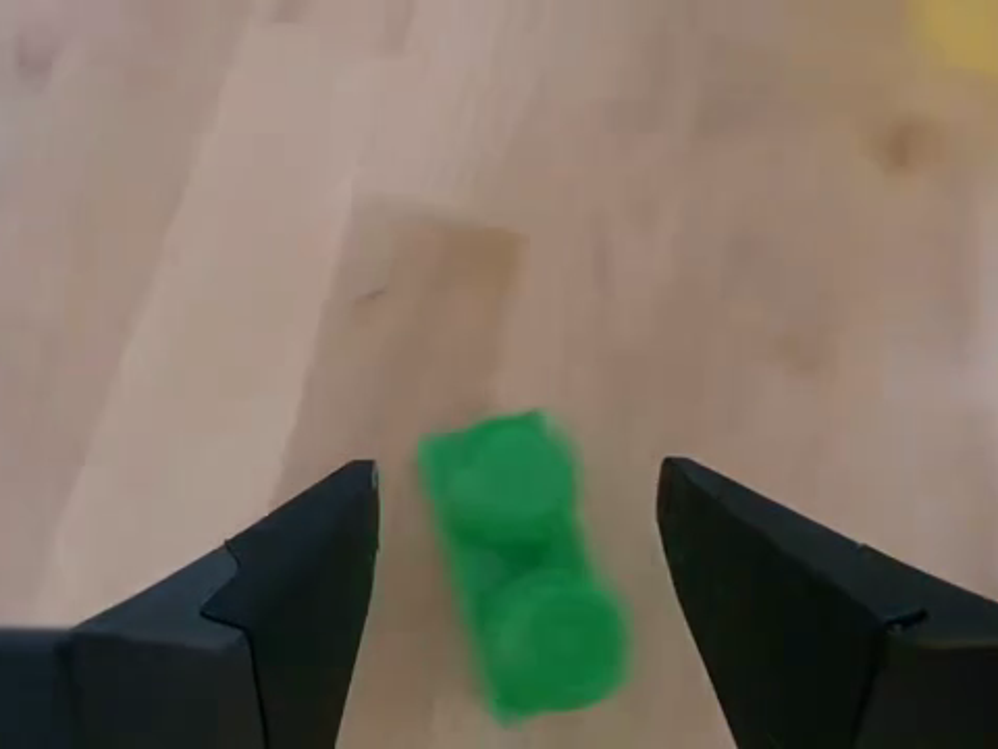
Operator: To pick up the small green block, how wide is it across?
Options: 29 millimetres | 15 millimetres
Robot: 29 millimetres
Operator: The small green block — real length?
Options: 28 millimetres | 59 millimetres
Robot: 59 millimetres
Operator: What's the camera's distance to the small green block?
Options: 83 millimetres | 136 millimetres
Robot: 136 millimetres
